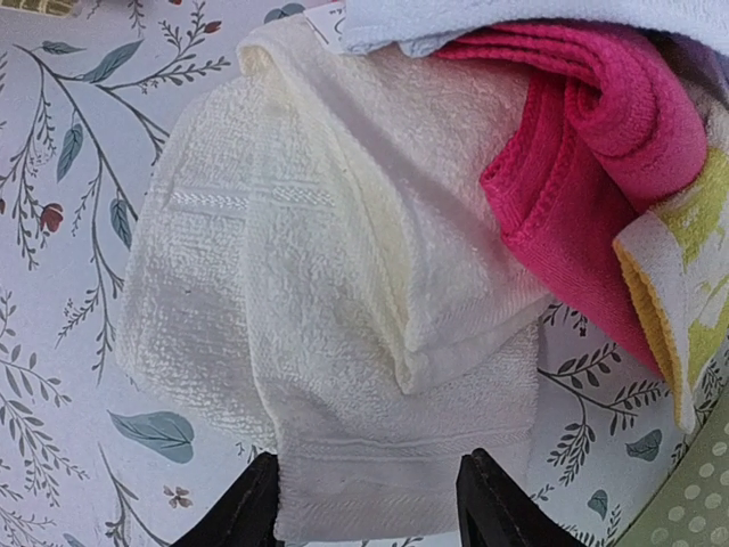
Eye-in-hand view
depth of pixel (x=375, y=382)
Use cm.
10.2
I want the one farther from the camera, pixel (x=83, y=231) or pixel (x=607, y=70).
pixel (x=83, y=231)
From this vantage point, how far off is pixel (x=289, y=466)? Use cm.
8.9
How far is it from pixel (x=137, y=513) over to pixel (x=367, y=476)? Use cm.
9.7
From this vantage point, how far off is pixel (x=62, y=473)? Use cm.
10.7
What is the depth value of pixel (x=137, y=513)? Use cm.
11.2
